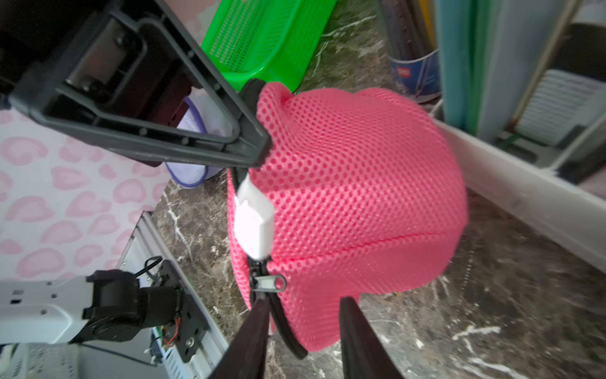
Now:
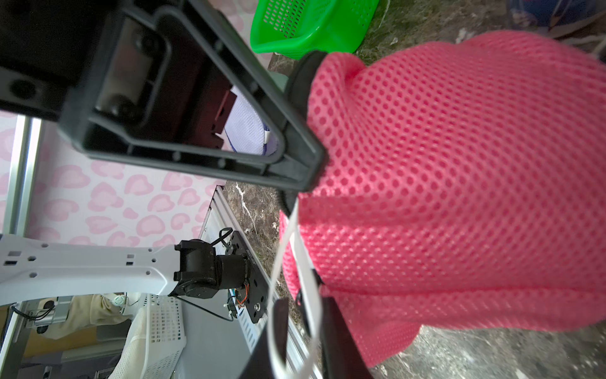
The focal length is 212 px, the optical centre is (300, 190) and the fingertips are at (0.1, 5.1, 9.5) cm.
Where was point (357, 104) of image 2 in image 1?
[289, 117]
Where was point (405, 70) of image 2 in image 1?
[318, 100]
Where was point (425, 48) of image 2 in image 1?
[331, 90]
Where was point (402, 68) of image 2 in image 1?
[317, 98]
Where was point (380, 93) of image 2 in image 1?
[304, 112]
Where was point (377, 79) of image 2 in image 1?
[301, 103]
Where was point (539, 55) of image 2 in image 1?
[391, 100]
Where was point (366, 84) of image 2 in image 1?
[294, 105]
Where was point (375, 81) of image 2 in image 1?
[300, 104]
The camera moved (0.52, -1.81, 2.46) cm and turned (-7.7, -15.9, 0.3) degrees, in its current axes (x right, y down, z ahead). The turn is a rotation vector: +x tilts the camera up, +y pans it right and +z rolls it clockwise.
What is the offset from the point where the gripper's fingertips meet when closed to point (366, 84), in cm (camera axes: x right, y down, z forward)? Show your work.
Same point in image 1: (294, 105)
Lens distortion: small, but non-square pixels can throw off triangulation
Estimated depth: about 7.9 cm
Right of the camera: about 2.5 cm
Down from the camera: about -3.7 cm
Offset = (right, down, depth) - fingertips = (2.5, -3.7, 7.9) - (0.1, 5.1, 9.5) = (2.4, -8.8, -1.6) cm
Is that point where the fingertips would close? no
